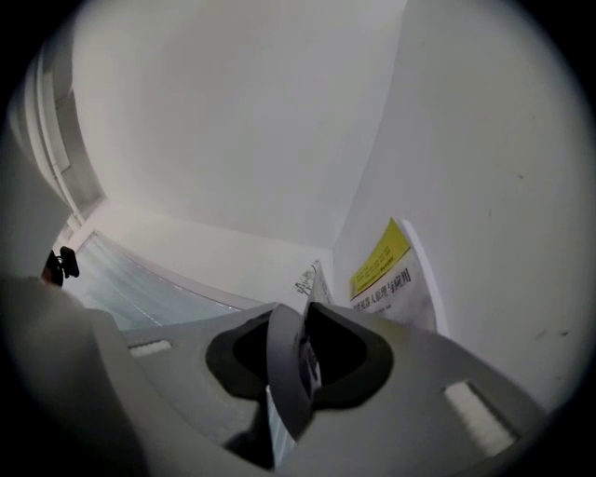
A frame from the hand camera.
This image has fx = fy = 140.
- camera range to the spot at pixel (330, 128): 27.2 centimetres
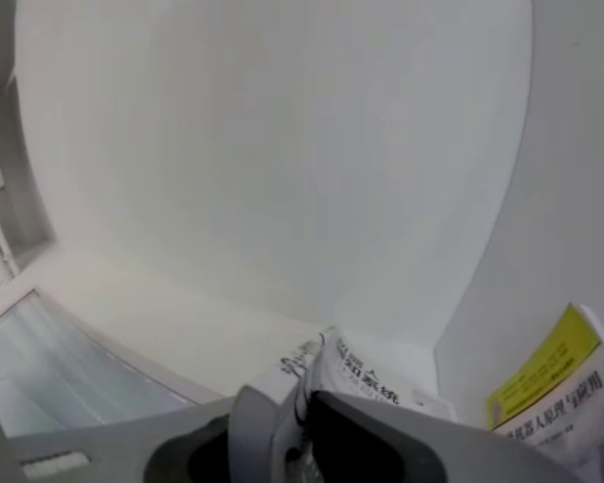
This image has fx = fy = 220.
- camera range to the spot at pixel (401, 93): 29.1 centimetres
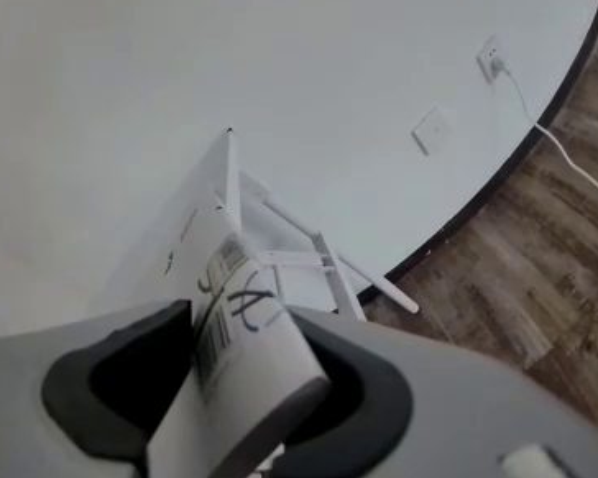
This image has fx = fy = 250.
- camera range to the spot at pixel (40, 130): 29.4 centimetres
